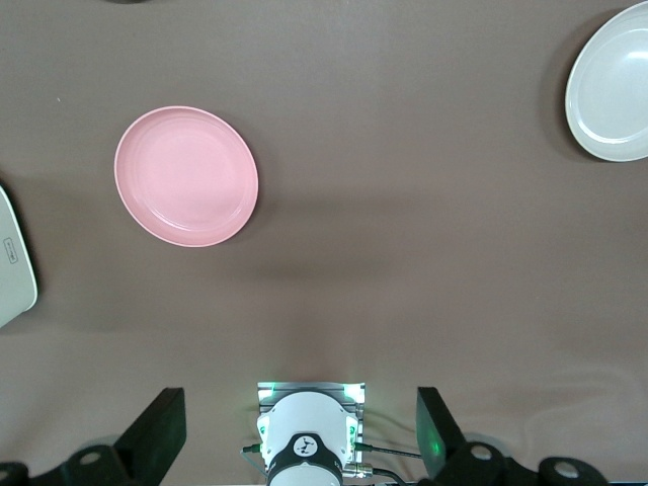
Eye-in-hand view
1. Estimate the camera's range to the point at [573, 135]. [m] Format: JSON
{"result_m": 0.538}
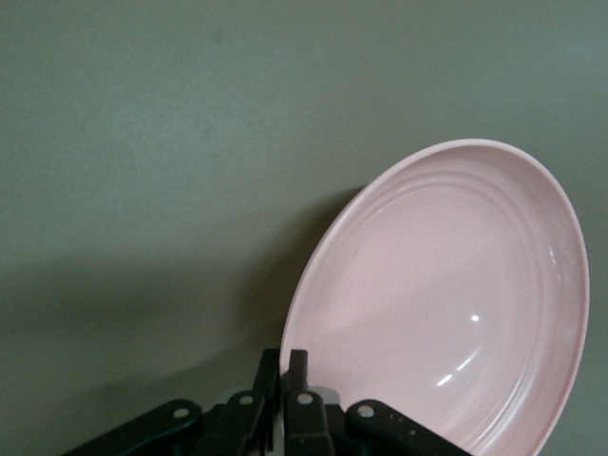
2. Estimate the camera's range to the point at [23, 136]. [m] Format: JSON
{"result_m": 0.153}
